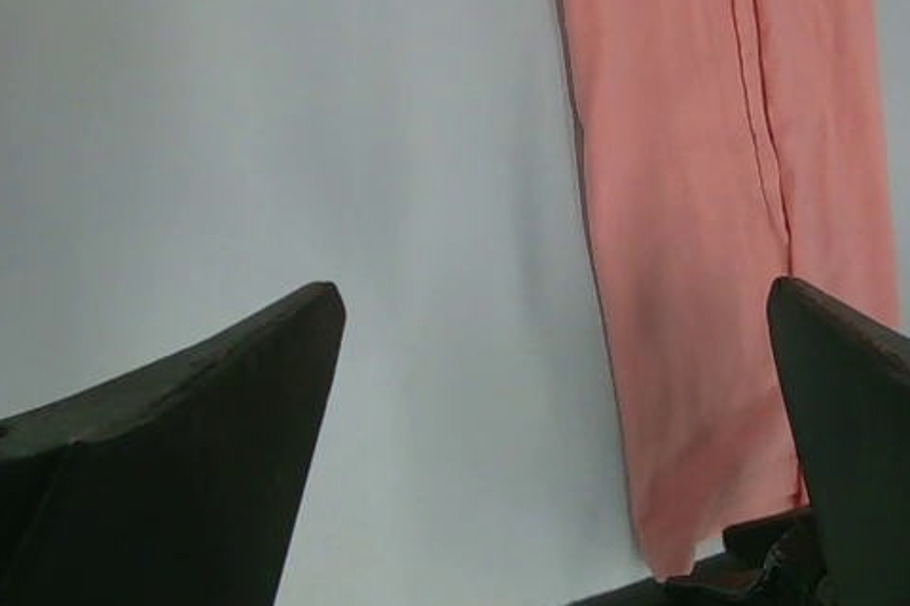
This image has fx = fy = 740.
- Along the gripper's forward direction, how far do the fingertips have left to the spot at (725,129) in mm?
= 211
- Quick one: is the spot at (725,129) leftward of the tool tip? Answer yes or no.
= No
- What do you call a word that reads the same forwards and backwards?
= A word that reads the same in both directions is called a palindrome.
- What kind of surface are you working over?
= A plain, pale grey surface
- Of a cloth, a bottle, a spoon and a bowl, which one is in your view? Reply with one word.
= Cloth
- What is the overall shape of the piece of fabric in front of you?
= Long and roughly rectangular
